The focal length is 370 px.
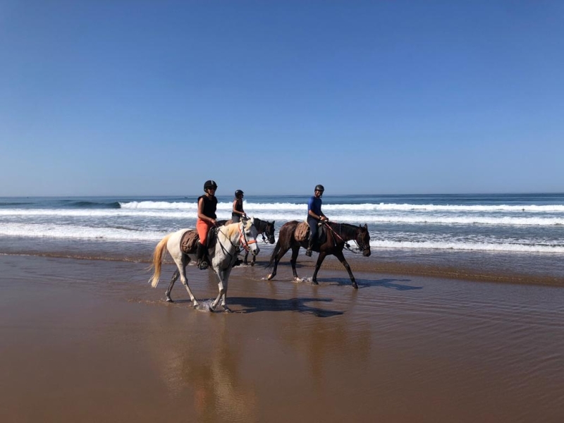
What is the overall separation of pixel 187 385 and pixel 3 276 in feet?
26.1

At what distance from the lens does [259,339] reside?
522 cm

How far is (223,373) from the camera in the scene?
4148 millimetres

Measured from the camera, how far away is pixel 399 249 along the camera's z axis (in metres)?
13.3

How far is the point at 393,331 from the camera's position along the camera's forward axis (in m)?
5.53

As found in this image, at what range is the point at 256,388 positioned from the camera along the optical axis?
3.80 metres

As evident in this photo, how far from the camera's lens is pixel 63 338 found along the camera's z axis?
511 centimetres

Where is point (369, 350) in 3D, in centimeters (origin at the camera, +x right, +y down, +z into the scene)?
(115, 183, 486)

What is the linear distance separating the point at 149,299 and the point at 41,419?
4210 millimetres

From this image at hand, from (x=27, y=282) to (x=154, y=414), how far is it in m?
7.05

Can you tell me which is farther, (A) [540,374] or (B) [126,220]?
(B) [126,220]

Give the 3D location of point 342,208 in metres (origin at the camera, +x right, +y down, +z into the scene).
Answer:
(7.20, -0.37, 43.47)

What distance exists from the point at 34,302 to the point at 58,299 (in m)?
0.38

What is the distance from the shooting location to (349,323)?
19.6 ft

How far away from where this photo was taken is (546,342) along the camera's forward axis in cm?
504

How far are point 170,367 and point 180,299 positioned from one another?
336 cm

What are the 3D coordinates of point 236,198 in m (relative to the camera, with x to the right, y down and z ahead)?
(-1.29, -0.37, 10.46)

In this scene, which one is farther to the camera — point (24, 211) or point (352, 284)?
point (24, 211)

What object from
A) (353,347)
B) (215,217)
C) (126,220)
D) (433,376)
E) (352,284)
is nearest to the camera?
(433,376)

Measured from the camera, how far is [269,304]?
723cm

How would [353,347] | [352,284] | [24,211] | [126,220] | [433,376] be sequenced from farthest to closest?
[24,211]
[126,220]
[352,284]
[353,347]
[433,376]

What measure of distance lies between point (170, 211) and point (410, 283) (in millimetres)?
35469

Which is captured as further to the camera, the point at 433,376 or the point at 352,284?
the point at 352,284
